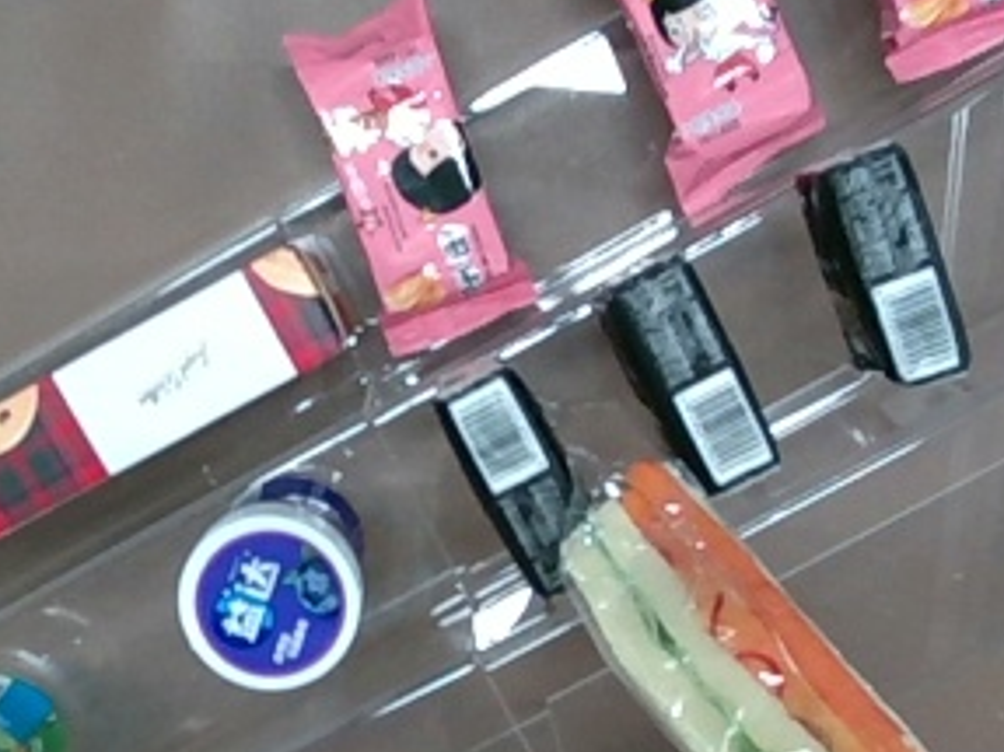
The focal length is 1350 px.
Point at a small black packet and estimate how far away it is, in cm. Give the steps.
Position in the image: (872, 239)
Edges: (847, 158), (922, 383)
Span in the image = √((922 − 847)² + (383 − 158)²) = 237 px
Actual span ≈ 7.3 cm
Distance from the camera = focal length × actual span / span in the image = 1350 × 7.3 / 237 = 41.6 cm
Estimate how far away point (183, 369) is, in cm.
45.1
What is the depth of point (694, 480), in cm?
42.7
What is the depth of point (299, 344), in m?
0.450
